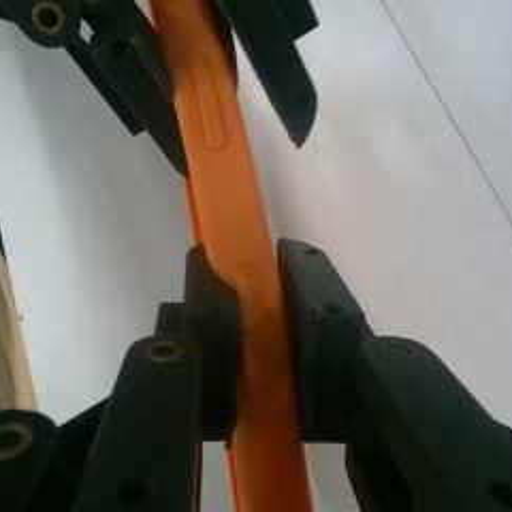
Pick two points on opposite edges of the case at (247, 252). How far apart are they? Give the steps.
Physical size ≈ 1.2 cm
Edge pixels: (207, 259), (274, 248)
Size in pixels = √((274 - 207)² + (259 - 248)²) = 68 px
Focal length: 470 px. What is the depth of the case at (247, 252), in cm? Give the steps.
Depth = focal length × physical size / size in pixels = 470 × 1.2 / 68 = 8.3 cm
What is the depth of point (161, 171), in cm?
20.4
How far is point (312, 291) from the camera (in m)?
0.08
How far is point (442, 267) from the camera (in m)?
0.16
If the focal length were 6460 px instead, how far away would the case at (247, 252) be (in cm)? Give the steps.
Depth = focal length × physical size / size in pixels = 6460 × 1.2 / 68 = 114.0 cm
